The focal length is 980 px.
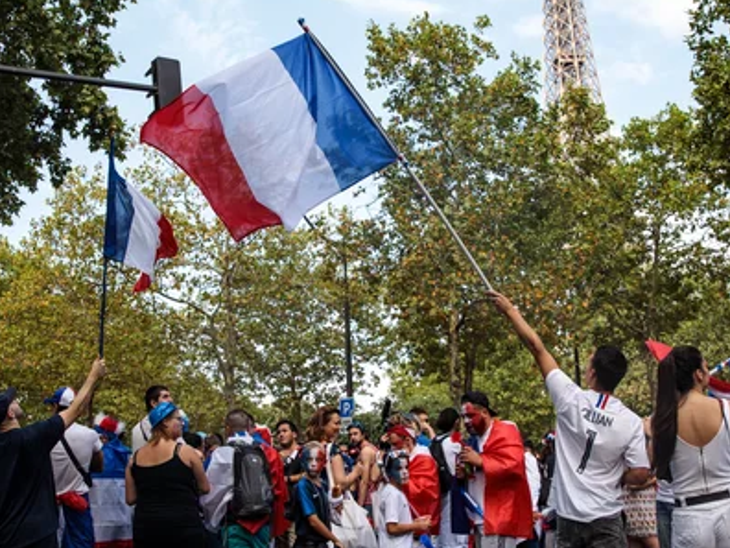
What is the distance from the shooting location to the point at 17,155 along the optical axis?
16.3 m

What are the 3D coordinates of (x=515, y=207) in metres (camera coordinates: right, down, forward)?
(4.45, -1.96, 29.13)

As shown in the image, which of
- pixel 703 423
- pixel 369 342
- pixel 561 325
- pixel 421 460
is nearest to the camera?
pixel 703 423

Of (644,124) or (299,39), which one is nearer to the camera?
(299,39)

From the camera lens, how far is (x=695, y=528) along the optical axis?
494cm

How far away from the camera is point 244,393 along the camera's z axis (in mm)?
37369

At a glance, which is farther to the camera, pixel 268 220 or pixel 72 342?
pixel 72 342

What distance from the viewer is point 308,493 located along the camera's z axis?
7.82m

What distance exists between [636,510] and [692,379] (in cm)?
396

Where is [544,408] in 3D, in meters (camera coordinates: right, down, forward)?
(10.47, 7.87, 57.20)

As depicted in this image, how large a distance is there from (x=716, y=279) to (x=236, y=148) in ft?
87.8

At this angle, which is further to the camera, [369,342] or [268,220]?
[369,342]

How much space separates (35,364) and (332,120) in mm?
27307

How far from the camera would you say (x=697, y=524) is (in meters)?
4.94

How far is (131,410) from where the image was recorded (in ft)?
115

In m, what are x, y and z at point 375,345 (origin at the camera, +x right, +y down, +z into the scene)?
(0.38, 2.77, 37.53)

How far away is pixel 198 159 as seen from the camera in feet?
25.6

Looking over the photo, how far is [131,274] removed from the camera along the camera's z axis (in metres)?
32.7

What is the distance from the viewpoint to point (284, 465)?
901 cm

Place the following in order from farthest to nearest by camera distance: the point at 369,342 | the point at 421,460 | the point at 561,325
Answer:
the point at 369,342 → the point at 561,325 → the point at 421,460

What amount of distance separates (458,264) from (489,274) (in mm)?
954

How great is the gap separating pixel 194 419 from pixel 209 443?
29.8 m

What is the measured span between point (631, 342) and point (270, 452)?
112 ft
